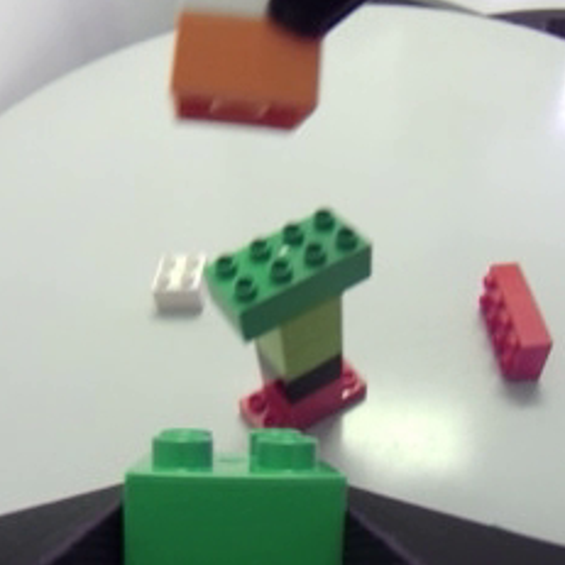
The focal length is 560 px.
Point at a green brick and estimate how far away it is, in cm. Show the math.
Location: (297, 265)
Endpoints: (222, 304), (359, 235)
Size in pixels = sqrt((359 - 222)**2 + (304 - 235)**2) = 153 px
Real size ~ 6.2 cm
Depth = focal length * real size / size in pixels = 560 * 6.2 / 153 = 22.7 cm
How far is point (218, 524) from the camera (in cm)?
7.9
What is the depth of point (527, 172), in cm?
39.7
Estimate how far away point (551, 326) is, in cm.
29.9
